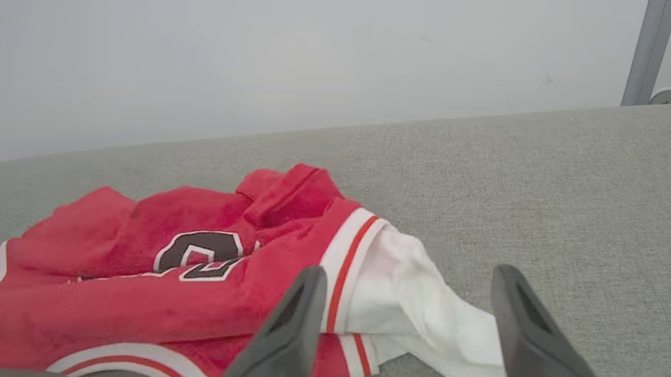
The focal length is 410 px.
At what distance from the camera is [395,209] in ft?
0.98

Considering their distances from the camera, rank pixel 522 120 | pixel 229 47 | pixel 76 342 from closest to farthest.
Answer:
pixel 76 342
pixel 522 120
pixel 229 47

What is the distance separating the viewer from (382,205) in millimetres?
306

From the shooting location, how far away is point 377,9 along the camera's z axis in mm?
514

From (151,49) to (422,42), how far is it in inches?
13.97

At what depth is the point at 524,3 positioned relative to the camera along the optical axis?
47.6 centimetres

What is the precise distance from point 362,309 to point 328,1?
17.42 inches

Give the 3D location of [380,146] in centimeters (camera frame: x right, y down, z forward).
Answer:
(4.3, -3.9, 38.3)

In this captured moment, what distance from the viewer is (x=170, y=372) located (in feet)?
0.71

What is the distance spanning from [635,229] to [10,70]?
31.14 inches

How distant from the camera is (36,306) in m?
0.23

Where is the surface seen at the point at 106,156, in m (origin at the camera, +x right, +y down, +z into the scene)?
(-0.246, -0.033, 0.493)

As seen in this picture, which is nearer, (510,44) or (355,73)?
(510,44)

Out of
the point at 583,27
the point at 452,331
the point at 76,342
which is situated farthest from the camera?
the point at 583,27

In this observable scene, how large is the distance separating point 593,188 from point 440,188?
0.369 ft

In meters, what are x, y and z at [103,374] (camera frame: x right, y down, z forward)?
(-0.136, 0.109, 0.248)

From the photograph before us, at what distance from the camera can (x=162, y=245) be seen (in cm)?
26.8

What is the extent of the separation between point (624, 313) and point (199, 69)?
1.889ft

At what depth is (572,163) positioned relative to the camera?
30.6 centimetres

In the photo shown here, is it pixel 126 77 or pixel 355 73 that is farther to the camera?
pixel 126 77

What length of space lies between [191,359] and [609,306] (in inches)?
9.00

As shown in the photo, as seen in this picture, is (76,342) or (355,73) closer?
(76,342)

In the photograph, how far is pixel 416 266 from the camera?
0.16 m
